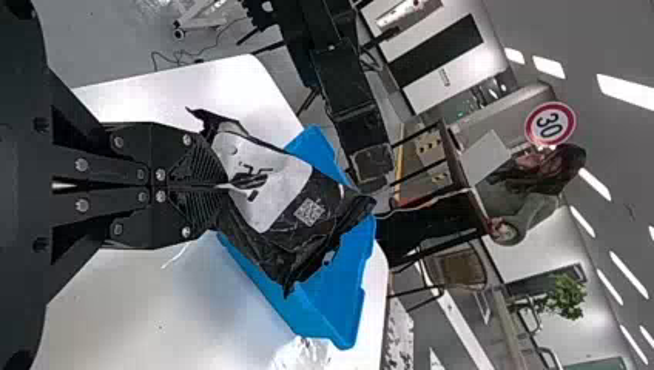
Input: I need to know which of the surface at <309, 343> and the surface at <256, 79> is farther from the camera.
Output: The surface at <256, 79>, it's more distant.
Input: Give me the direct distance from the surface at <363, 330> to the surface at <309, 343>.
Output: Looks like 16.8 cm.
Input: Camera distance of the surface at <79, 282>?
Output: Somewhere near 26.6 cm.
Input: The surface at <296, 50> to the surface at <256, 79>, how far?
Output: The distance is about 44.2 cm.
Input: how far apart the surface at <79, 282> and the surface at <377, 139>
Output: About 26.1 cm apart.
Input: Farther one, the surface at <377, 139> or the surface at <440, 332>?
Output: I'd go with the surface at <440, 332>.
Input: Looking at this photo, would you say the surface at <363, 330> is nearer to the camera than the surface at <296, 50>?
Output: nope
